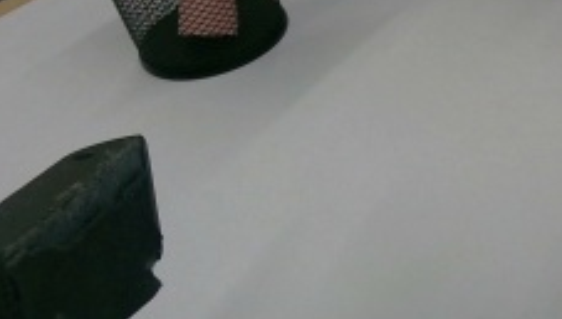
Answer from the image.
**Question:** Camera-to-surface at column 436, row 218 range?
(A) 11 cm
(B) 17 cm
(C) 26 cm
(D) 8 cm
**Answer:** B

**Question:** Please tell me whether the surface at column 501, row 194 or the surface at column 347, row 147 is farther from the camera.
(A) the surface at column 501, row 194
(B) the surface at column 347, row 147
**Answer:** B

**Question:** need distance the surface at column 87, row 80 to the surface at column 172, row 164
(A) 18 cm
(B) 11 cm
**Answer:** B

**Question:** Is the surface at column 172, row 213 located more distant from the camera compared to the surface at column 87, row 80?
(A) Yes
(B) No
**Answer:** B

**Question:** Relative to the camera, is the surface at column 172, row 164 nearer than the surface at column 80, row 6?
(A) No
(B) Yes
**Answer:** B

